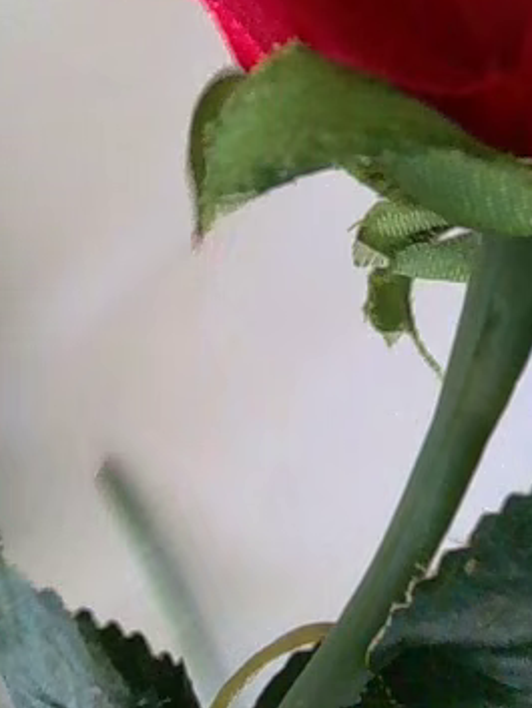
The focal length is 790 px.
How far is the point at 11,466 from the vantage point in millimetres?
263

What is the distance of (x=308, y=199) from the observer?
0.772ft

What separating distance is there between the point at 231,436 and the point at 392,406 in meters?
0.05

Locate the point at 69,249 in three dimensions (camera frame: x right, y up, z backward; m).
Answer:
(-0.060, 0.032, -0.239)

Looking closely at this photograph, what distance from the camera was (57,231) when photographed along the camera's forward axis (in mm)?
237

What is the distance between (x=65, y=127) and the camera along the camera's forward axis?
22.7 cm

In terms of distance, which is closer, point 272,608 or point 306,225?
point 306,225

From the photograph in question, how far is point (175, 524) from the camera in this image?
27.2 centimetres

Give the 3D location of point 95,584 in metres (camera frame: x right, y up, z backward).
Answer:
(-0.061, -0.083, -0.280)

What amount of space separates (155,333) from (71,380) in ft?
0.11

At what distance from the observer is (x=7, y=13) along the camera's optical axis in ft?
0.71

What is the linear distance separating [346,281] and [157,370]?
0.07 meters

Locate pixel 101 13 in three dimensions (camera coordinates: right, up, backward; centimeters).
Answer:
(-4.6, 9.5, -21.7)

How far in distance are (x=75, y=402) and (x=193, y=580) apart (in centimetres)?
7.8

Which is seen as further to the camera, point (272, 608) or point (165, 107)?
point (272, 608)

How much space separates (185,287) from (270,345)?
32 mm

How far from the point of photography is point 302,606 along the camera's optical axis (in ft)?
0.93

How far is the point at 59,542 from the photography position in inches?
10.77

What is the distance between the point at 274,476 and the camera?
26.6 cm

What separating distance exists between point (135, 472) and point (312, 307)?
8.2cm
